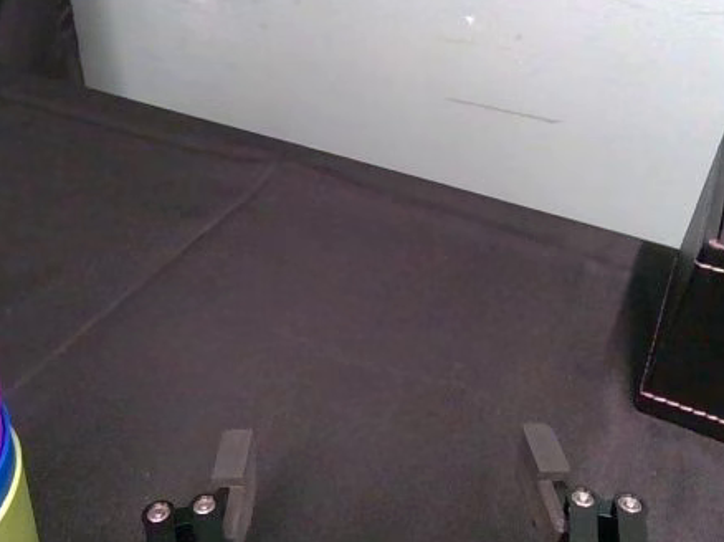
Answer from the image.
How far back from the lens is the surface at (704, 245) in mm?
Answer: 249 millimetres
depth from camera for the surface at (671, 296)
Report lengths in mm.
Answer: 303 millimetres
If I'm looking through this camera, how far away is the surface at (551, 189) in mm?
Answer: 715 millimetres
